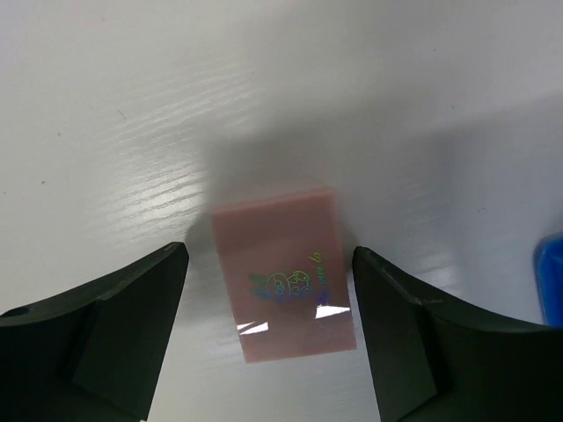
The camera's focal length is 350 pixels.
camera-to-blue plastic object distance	142 millimeters
